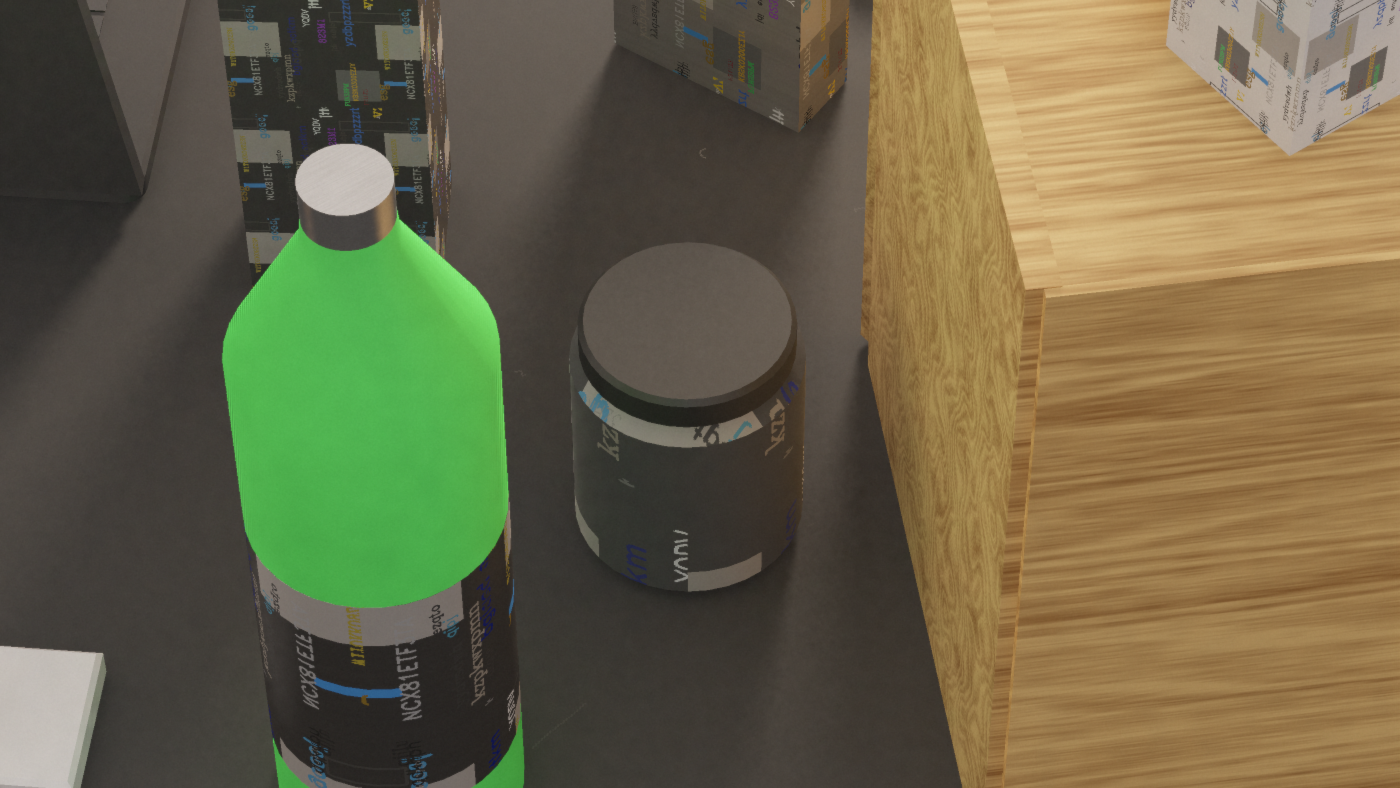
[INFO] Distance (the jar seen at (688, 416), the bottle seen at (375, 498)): 19 cm
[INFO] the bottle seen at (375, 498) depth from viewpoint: 137 cm
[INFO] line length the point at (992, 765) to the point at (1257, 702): 9 cm
